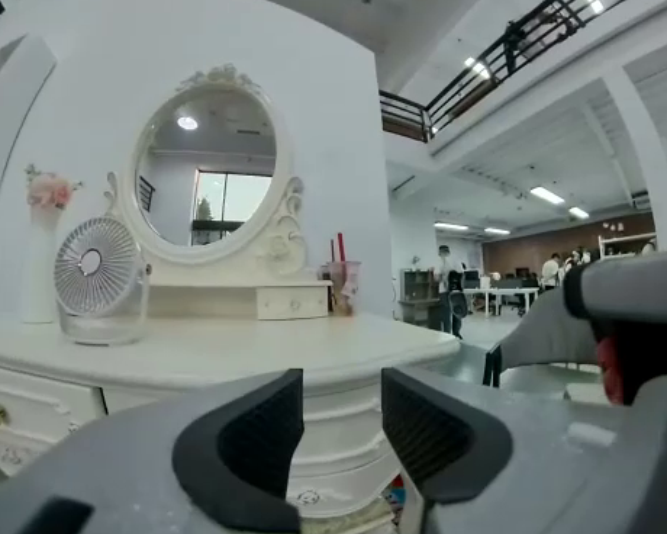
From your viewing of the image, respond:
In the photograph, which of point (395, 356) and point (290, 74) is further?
point (290, 74)

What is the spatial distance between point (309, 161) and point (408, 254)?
375.2 centimetres

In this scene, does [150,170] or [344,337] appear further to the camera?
[150,170]

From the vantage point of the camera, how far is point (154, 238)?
1.725 feet

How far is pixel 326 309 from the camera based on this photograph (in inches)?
21.56

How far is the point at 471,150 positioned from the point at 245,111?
2.816 m

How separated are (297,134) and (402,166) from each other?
8.630 ft

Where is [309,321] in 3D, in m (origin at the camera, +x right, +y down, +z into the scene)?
(-0.055, 0.124, 0.490)

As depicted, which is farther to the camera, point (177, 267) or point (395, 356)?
point (177, 267)

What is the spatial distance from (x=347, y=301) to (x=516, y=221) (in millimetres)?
6850

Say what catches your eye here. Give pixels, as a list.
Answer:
- drawer knob (306, 495)
- small fan (102, 282)
- oval mirror (208, 173)

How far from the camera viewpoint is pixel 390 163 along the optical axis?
109.73 inches

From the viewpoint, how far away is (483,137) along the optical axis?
2.061m

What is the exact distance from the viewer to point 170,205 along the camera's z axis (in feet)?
1.901

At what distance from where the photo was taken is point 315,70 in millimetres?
729

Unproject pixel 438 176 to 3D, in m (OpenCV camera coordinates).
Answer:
(1.672, -1.457, 3.135)

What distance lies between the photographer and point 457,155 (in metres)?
2.576

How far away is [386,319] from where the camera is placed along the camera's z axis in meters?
0.487
